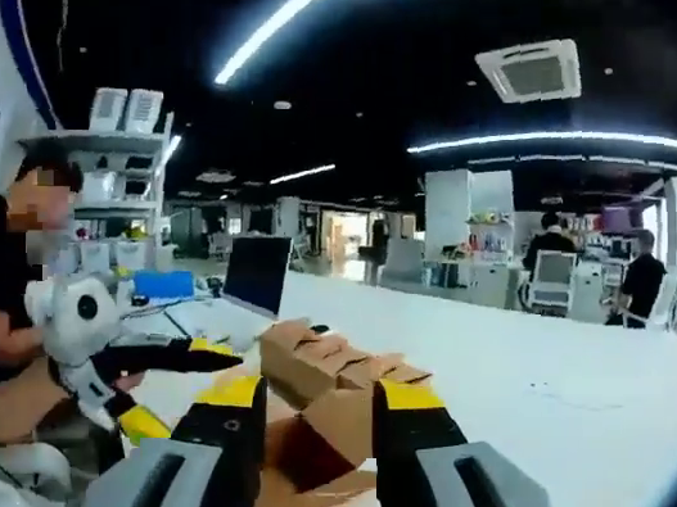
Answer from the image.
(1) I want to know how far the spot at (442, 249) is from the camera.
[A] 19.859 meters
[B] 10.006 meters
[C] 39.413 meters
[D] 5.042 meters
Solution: D
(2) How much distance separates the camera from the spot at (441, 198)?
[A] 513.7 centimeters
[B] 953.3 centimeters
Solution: A
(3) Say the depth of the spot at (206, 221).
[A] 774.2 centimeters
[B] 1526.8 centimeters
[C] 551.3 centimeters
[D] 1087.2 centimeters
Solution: C
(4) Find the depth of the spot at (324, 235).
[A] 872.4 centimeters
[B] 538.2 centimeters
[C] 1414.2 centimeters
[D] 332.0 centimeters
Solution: B
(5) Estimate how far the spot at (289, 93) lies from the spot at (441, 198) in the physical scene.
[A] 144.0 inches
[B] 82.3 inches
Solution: A
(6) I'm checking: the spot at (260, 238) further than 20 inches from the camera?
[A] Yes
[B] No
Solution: A
